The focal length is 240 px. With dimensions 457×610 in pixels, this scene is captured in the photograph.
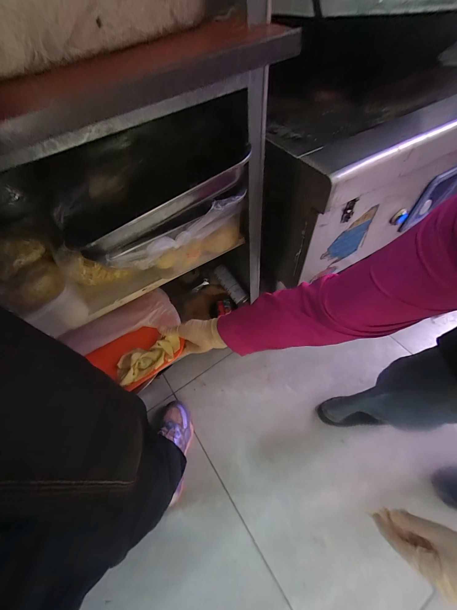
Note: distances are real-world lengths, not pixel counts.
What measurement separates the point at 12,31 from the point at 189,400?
33.88 inches

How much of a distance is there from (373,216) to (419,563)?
548mm

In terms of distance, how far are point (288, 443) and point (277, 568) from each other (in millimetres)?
287

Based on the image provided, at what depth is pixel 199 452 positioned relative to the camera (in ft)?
2.444

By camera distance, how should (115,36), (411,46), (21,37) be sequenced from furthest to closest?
(411,46)
(115,36)
(21,37)

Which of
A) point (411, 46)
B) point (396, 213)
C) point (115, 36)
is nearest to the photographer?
point (115, 36)

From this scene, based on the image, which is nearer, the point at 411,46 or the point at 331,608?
the point at 411,46

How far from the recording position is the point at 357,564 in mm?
606

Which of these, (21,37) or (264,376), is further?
(264,376)

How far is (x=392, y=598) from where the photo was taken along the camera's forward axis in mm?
569

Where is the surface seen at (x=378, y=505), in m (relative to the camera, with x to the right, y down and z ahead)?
(0.418, 0.557, 0.668)

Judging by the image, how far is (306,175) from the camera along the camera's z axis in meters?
0.431

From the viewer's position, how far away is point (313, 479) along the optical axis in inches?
28.09

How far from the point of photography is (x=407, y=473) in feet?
2.272

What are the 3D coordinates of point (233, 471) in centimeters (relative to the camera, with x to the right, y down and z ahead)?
(1.4, 50.2, 72.5)

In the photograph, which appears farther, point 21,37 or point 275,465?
point 275,465

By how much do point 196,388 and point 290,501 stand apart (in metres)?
0.434

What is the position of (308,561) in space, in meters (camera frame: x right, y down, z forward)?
(0.206, 0.660, 0.618)

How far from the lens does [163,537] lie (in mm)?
663

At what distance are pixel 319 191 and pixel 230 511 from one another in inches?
33.31

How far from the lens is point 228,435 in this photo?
30.41 inches

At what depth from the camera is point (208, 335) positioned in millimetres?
489

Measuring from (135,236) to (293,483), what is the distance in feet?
2.615
